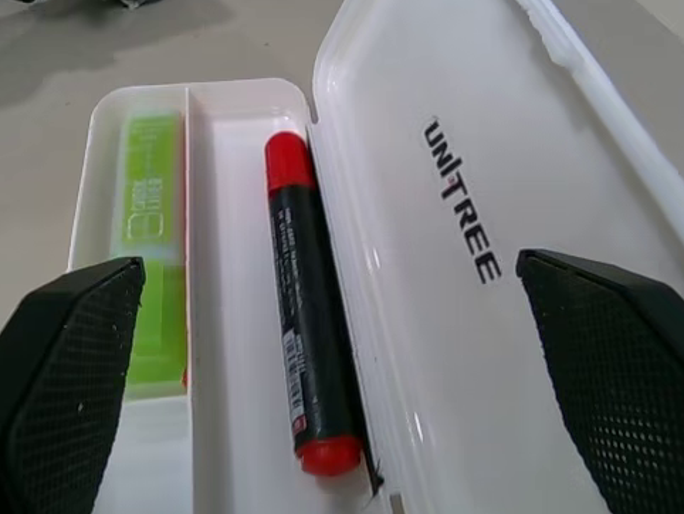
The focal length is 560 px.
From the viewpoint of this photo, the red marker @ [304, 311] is 17.0 centimetres away.
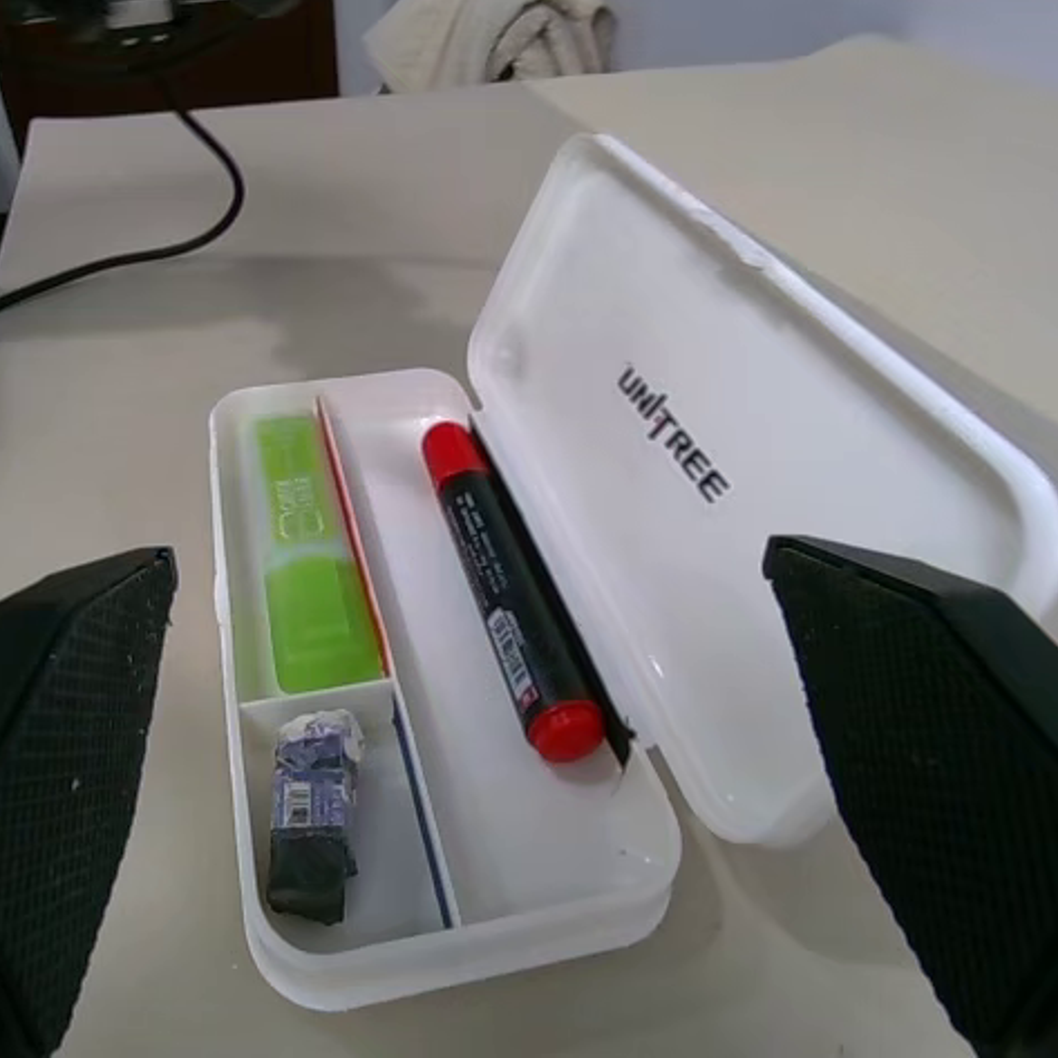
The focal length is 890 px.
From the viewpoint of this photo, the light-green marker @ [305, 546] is 23.9 centimetres away.
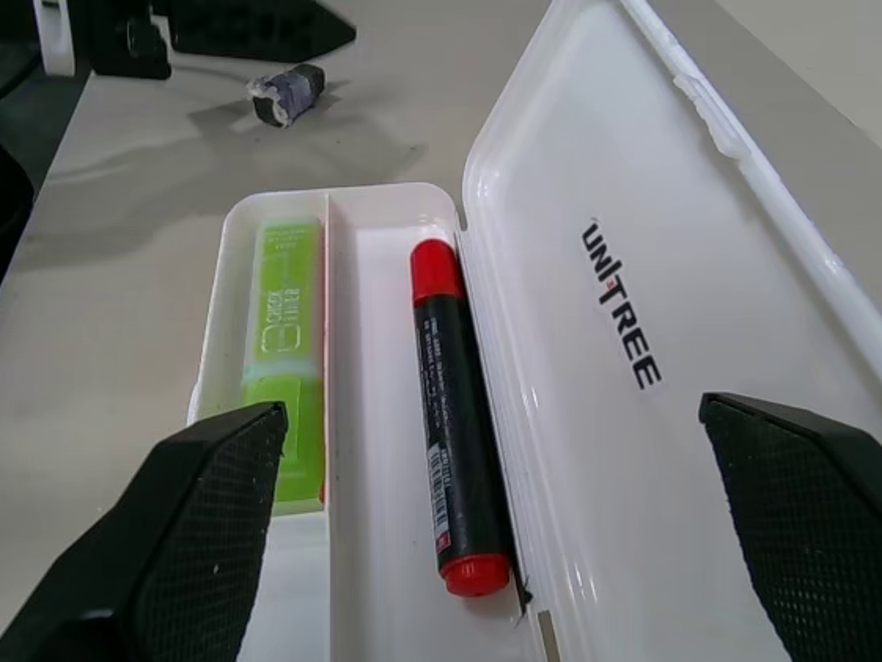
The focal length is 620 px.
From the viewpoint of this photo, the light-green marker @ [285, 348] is 19.3 centimetres away.
